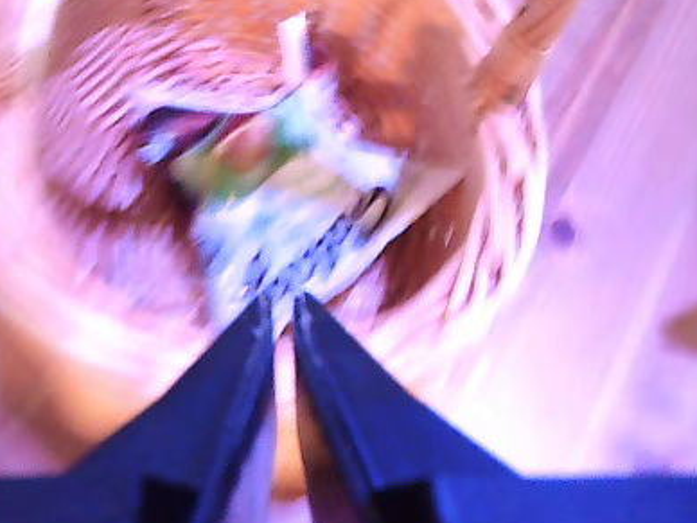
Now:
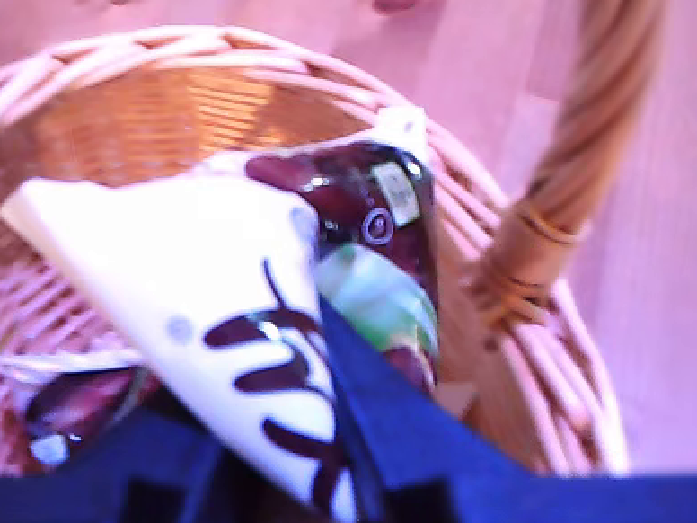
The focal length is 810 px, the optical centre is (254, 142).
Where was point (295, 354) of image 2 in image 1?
moved
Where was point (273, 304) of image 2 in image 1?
moved
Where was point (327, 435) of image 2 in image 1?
moved
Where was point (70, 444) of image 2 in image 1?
[168, 151]
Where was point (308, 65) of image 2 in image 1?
out of view
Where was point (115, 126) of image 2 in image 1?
out of view
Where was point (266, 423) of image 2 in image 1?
moved
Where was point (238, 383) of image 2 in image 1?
moved
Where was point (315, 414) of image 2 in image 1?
moved
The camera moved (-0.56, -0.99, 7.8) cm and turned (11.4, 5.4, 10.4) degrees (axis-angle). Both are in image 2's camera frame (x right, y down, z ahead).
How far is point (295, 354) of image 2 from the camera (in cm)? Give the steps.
Match in image 1: it moved, so can't triangulate
Depth by eye ≈ 8.8 cm
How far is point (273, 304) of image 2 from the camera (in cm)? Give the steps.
Match in image 1: it moved, so can't triangulate
Depth by eye ≈ 9.0 cm
